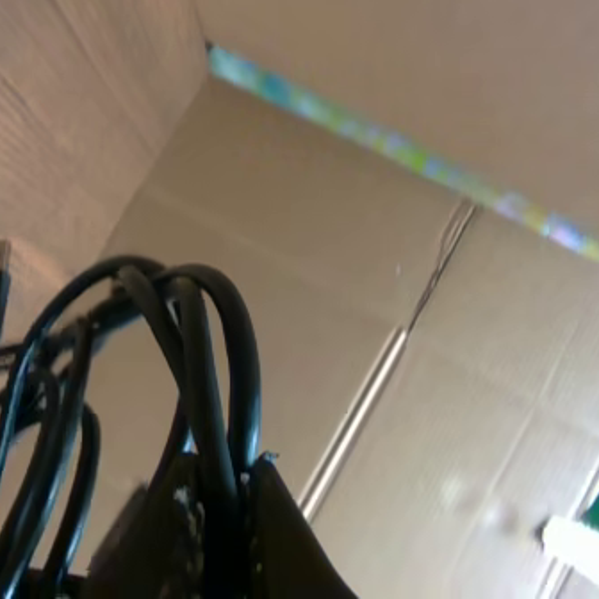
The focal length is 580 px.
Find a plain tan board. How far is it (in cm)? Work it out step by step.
Pixel: (501, 414)
Edges: (391, 383), (588, 485)
Apparent span = √((588 - 391)² + (485 - 383)²) = 222 px
True span ≈ 27.7 cm
Distance = focal length × true span / apparent span = 580 × 27.7 / 222 = 72.4 cm
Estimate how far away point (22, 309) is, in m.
0.732
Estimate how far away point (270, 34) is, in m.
0.736
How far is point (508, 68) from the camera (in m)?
0.547
